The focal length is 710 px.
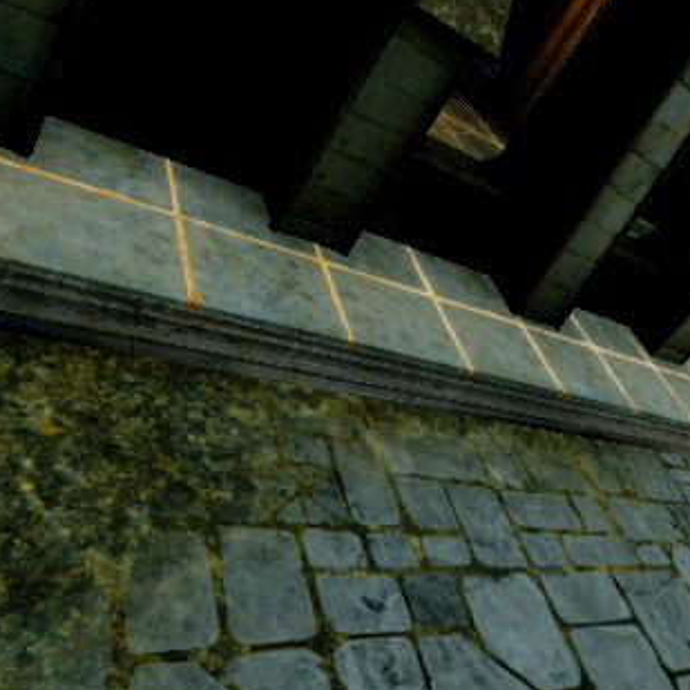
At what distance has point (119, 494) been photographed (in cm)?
368

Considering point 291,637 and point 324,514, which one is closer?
point 291,637

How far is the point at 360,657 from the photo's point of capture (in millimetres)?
3592

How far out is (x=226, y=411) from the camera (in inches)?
175

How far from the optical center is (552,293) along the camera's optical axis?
22.7 feet

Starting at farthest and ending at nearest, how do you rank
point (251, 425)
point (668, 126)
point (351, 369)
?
point (668, 126)
point (351, 369)
point (251, 425)

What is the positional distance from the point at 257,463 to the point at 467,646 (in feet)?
5.11

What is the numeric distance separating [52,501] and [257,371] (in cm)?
158

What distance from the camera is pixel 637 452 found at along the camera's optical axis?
22.1ft

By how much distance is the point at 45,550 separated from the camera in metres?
3.32

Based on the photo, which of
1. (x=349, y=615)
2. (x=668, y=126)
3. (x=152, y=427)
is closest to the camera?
(x=349, y=615)

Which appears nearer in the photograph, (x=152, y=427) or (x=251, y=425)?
(x=152, y=427)

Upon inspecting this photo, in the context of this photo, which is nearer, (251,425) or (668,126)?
(251,425)

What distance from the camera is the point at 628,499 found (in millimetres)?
5967

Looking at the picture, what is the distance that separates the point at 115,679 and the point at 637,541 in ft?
13.5

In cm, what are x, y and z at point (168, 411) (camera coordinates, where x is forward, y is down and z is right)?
(422, 37, -92)

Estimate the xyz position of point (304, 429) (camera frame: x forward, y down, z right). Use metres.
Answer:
(4.65, 0.53, -0.21)

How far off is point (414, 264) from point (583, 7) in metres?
5.65

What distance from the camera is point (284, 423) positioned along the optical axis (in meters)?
4.61

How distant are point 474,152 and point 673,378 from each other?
11.9 feet

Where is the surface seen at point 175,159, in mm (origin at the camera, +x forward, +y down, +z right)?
(5754, -1404, -1219)

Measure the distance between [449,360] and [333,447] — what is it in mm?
1404

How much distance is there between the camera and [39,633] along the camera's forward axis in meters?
3.05
